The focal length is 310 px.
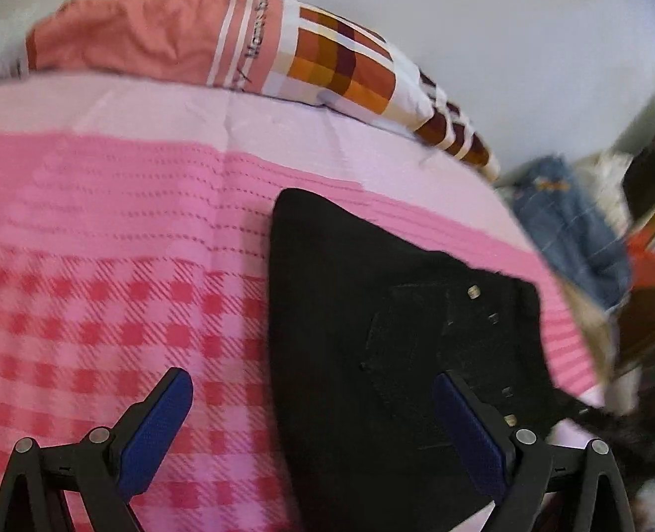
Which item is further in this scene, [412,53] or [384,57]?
[412,53]

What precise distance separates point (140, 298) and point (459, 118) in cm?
58.9

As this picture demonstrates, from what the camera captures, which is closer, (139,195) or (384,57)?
(139,195)

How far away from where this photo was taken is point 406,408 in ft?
0.526

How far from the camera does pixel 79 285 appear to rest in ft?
0.434

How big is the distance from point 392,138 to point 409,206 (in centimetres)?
17.4

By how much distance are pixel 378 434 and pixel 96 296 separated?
173mm

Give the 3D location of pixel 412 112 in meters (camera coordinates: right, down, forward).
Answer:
(0.140, -0.250, 0.443)

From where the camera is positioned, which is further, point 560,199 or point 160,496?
point 560,199

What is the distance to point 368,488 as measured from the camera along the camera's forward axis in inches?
4.90

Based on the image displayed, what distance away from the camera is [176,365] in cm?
13.4

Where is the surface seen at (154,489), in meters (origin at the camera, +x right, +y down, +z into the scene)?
(-0.076, 0.099, 0.094)

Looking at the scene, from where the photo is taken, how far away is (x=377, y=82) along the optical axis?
0.384 meters

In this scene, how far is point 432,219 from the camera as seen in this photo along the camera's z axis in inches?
13.87

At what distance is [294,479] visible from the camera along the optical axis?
0.123 metres

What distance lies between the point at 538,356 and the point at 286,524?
0.826 feet

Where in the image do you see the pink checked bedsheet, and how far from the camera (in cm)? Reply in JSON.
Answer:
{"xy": [87, 296], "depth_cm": 13.2}

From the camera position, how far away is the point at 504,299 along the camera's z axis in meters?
0.245
